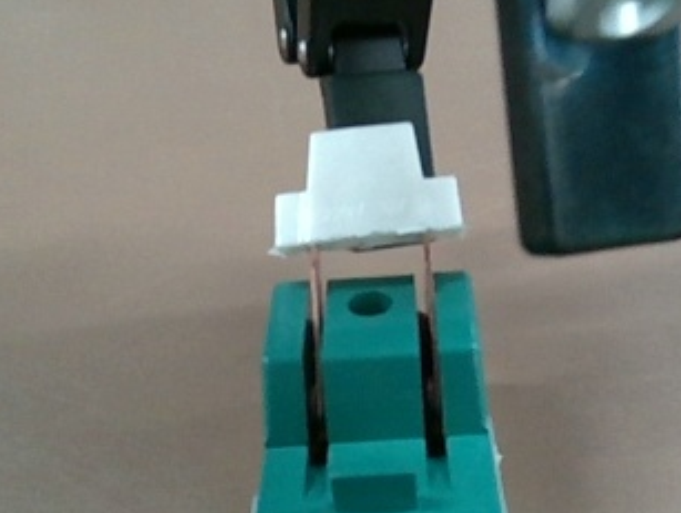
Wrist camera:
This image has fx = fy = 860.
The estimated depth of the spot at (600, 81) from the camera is 0.117 m.
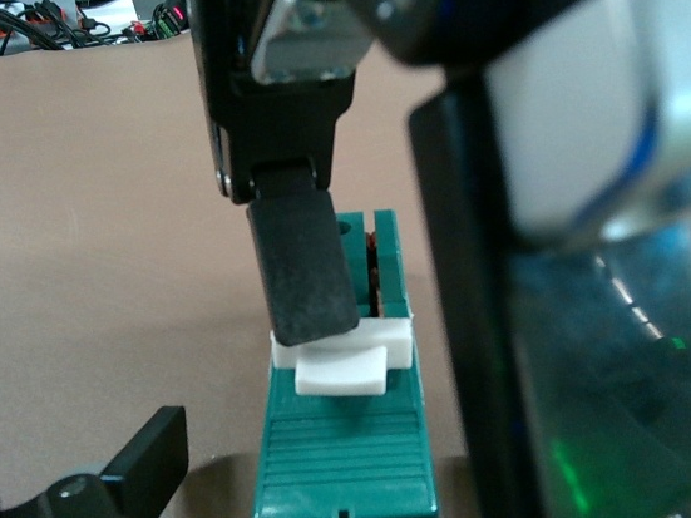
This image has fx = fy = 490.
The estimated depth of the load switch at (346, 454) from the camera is 0.119 m.
